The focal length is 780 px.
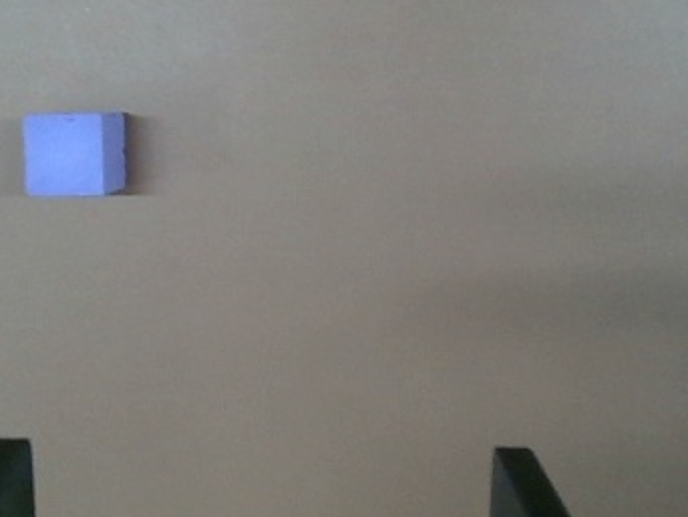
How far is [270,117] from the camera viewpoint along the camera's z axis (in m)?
0.605

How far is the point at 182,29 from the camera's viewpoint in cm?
59.0

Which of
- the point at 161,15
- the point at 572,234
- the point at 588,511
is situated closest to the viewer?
the point at 161,15

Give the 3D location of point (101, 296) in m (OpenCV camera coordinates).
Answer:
(-0.199, 0.031, 0.637)

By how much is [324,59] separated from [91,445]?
1.237 feet

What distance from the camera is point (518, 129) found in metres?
0.607

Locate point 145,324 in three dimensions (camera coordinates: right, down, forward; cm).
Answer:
(-16.3, 5.4, 64.2)

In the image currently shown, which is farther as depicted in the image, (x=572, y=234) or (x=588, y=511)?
(x=588, y=511)

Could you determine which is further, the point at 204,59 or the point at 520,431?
the point at 520,431

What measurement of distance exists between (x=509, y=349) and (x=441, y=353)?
0.055 m

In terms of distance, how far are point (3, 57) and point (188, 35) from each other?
5.89 inches

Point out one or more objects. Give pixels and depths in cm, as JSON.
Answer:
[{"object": "loose purple cube", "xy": [77, 153], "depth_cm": 55.8}]

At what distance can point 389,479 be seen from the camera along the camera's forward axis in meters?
0.671

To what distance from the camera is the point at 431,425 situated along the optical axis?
2.166 ft

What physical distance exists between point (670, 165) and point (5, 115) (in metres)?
0.528

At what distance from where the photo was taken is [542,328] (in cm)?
64.2

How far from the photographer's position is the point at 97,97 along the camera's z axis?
1.975 feet

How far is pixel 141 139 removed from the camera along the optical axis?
609mm
